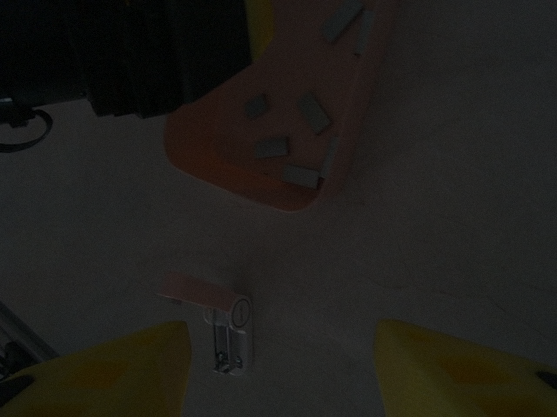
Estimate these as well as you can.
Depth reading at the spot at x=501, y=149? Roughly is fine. From where the picture was taken, the spot at x=501, y=149 is about 171 millimetres away.
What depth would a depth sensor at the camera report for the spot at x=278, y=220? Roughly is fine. Along the camera's viewing axis, the spot at x=278, y=220 is 245 millimetres out.
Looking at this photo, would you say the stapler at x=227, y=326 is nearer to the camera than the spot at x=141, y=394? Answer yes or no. no
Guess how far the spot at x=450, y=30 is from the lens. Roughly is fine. The camera is separated from the spot at x=450, y=30 by 180 millimetres.
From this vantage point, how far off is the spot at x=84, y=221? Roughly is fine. Measured from the camera, the spot at x=84, y=221 is 383 millimetres away.
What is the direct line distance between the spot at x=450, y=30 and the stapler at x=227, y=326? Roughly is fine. As the crow flies, the spot at x=450, y=30 to the stapler at x=227, y=326 is 235 millimetres.
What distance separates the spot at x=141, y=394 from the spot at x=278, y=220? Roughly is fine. The actual distance between the spot at x=141, y=394 and the spot at x=278, y=220 is close to 185 millimetres.
